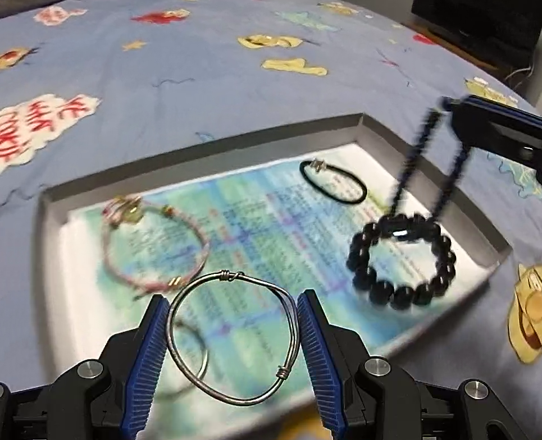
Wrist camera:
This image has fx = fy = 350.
What's the camera's distance to the grey tray at (x=180, y=170)?
Answer: Somewhere near 25.7 cm.
What's the z-distance of the spot at (x=376, y=169) from the camera?
Answer: 31.2 cm or so.
Which one is farther, camera-wise: the spot at (x=375, y=421) or the spot at (x=16, y=154)?
Answer: The spot at (x=16, y=154) is further away.
Can you measure the grey tray at (x=180, y=170) to the spot at (x=16, y=154)?
Answer: 17.8 cm
Is the spot at (x=205, y=200) less than 40 cm from the camera?
Answer: yes
Compute the norm of the vector from the spot at (x=375, y=421) to the spot at (x=242, y=411).
Answer: It's about 11.0 cm.
